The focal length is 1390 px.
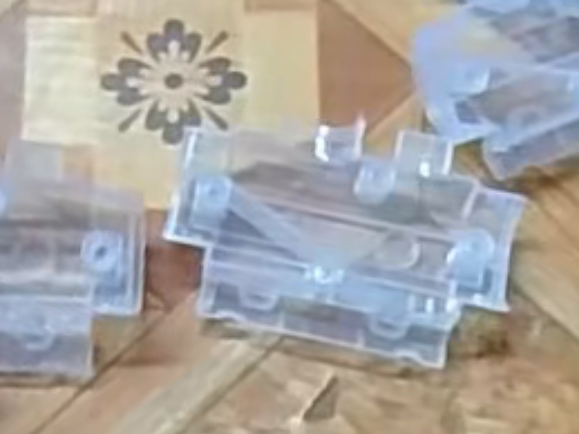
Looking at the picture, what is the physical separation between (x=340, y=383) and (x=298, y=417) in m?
0.011

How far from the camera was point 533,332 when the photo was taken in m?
0.291

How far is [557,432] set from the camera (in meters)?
0.287

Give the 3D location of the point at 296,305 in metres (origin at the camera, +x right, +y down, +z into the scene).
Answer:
(0.001, 0.018, 0.286)

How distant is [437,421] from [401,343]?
1.7cm

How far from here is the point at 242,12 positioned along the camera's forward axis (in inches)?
11.92

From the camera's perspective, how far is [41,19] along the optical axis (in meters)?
0.298

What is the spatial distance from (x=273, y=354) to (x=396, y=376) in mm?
25

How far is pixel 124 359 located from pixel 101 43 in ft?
0.223

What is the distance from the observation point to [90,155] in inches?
11.50

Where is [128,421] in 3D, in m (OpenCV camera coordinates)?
(-0.032, 0.041, 0.281)

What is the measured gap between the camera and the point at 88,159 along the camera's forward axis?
29.2 cm

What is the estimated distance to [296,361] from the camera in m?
0.286

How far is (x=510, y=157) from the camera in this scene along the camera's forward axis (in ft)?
0.966

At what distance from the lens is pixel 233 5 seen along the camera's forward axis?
0.994 feet

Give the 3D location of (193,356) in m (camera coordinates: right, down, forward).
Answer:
(-0.020, 0.028, 0.285)

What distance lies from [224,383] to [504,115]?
8.1 cm
